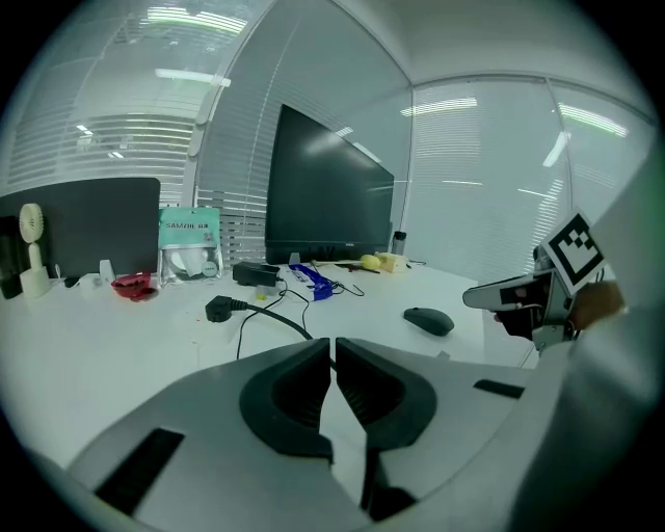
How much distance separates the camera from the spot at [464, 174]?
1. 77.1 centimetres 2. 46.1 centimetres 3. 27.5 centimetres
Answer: 1
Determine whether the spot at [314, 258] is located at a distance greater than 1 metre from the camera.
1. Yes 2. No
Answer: 2
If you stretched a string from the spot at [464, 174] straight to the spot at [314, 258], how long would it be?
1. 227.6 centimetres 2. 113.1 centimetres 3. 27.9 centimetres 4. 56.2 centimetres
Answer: 2
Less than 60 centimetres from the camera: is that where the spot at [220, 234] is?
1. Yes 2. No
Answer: 1
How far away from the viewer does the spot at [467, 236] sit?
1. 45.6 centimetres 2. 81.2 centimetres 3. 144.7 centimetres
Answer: 2
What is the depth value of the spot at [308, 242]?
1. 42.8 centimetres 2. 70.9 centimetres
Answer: 1
